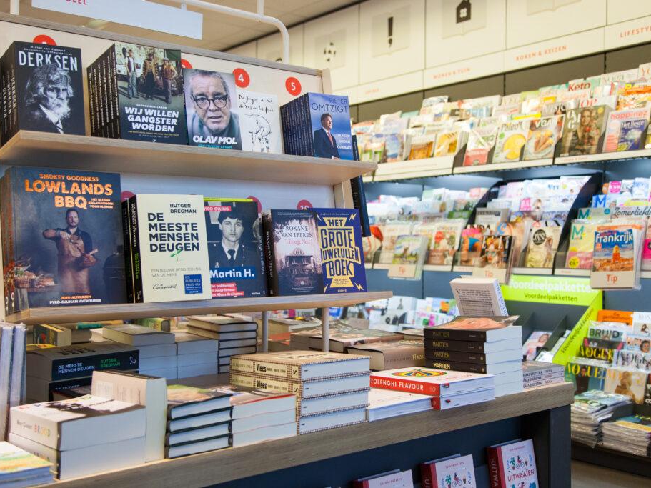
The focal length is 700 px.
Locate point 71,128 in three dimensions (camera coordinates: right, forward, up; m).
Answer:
(-0.68, 1.86, 0.31)

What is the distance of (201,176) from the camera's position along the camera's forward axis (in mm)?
2326

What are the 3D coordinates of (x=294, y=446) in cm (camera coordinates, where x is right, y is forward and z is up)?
(-8, 185, -54)

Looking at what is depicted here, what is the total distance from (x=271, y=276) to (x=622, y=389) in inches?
81.4

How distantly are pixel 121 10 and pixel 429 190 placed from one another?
268 cm

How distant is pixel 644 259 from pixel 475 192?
4.15 ft

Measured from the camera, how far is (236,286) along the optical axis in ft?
6.87

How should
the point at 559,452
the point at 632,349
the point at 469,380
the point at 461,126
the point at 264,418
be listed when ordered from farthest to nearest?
the point at 461,126 > the point at 632,349 > the point at 559,452 > the point at 469,380 > the point at 264,418

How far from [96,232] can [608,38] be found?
3.58 metres

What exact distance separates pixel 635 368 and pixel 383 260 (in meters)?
1.54

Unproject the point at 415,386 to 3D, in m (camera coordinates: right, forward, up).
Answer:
(0.28, 2.18, -0.45)

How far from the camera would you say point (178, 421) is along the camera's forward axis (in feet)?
5.45

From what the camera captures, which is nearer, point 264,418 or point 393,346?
point 264,418

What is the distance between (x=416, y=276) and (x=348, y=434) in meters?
2.11

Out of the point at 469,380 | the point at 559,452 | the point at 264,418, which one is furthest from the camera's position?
the point at 559,452

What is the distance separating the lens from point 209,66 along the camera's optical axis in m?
2.42

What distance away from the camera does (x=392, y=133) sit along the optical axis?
4.40m

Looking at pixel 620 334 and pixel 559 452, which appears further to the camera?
pixel 620 334

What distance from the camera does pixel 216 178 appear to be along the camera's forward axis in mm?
2373

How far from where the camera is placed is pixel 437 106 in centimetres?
461

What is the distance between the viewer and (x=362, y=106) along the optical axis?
6082mm

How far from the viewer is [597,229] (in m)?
3.24

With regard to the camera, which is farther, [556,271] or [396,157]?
[396,157]
